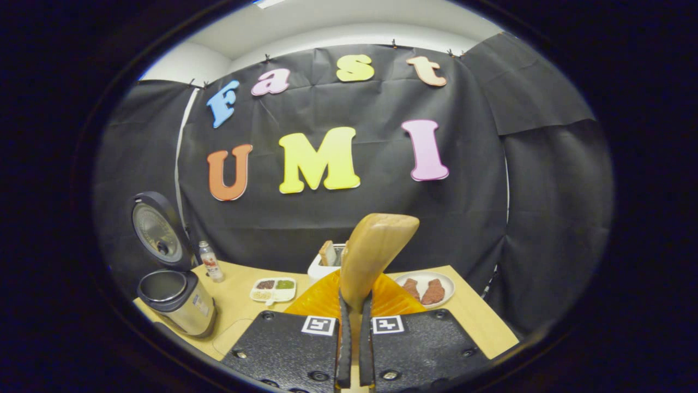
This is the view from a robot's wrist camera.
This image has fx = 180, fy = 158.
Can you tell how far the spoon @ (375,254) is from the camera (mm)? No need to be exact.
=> Roughly 88mm
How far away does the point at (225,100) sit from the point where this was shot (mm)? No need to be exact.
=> Roughly 645mm
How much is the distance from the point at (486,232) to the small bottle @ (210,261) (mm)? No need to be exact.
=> Roughly 1210mm
